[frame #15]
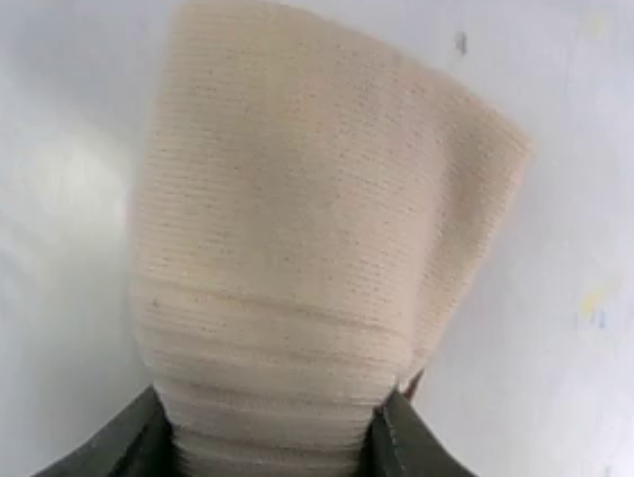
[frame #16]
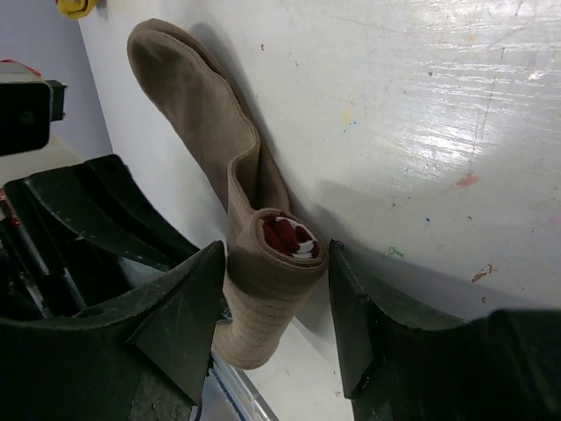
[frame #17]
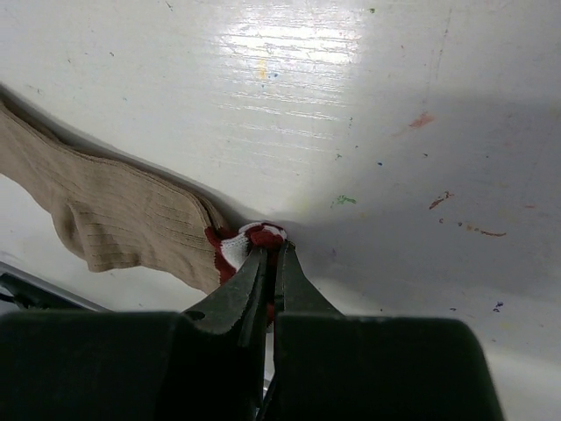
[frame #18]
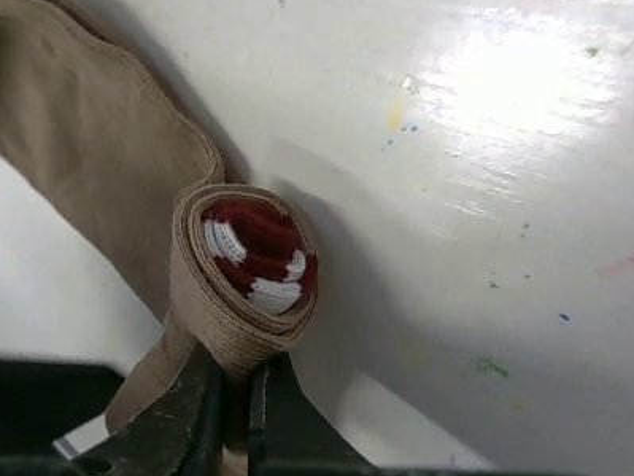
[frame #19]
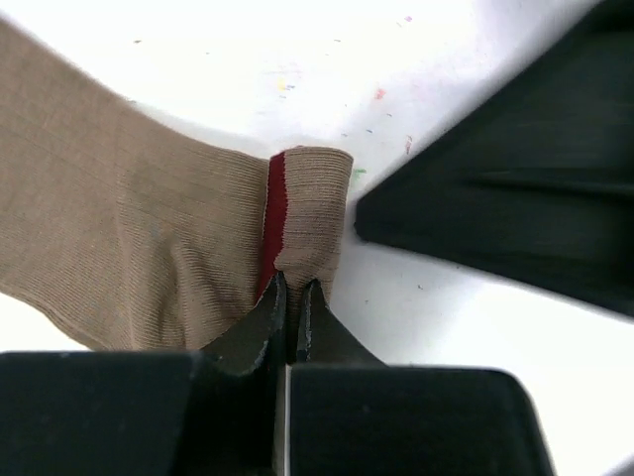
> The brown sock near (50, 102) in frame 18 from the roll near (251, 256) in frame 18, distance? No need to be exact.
9 cm
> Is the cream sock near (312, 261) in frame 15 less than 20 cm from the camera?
yes
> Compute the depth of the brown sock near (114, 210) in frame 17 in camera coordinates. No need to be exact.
18 cm
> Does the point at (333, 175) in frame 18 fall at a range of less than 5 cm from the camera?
no
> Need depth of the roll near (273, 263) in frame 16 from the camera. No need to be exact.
13 cm
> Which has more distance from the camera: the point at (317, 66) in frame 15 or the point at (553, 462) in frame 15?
the point at (553, 462) in frame 15
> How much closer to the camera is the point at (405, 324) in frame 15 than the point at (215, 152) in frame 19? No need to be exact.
2 cm
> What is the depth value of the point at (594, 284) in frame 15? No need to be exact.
18 cm
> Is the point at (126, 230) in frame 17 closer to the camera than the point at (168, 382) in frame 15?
no
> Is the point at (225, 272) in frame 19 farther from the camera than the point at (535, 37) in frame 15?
no
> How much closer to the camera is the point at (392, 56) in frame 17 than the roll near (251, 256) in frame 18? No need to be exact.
4 cm
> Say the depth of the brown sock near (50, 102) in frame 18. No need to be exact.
18 cm
